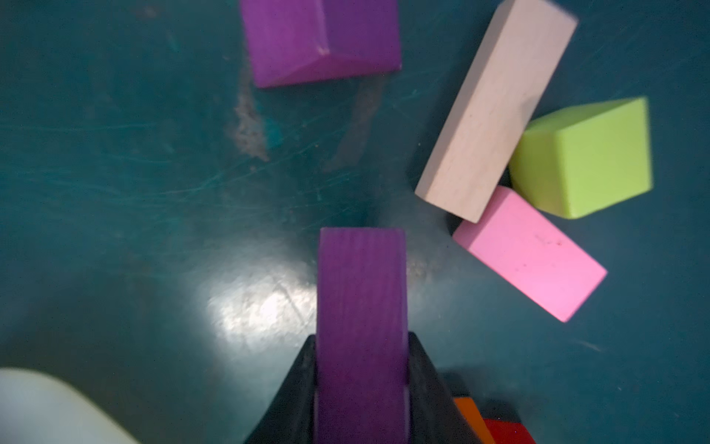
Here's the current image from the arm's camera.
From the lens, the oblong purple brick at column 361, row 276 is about 82 mm away.
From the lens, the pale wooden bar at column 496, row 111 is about 92 mm away.
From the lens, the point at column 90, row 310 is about 111 mm away.
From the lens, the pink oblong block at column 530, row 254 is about 105 mm away.
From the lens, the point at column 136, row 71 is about 93 mm away.
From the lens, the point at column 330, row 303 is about 80 mm away.
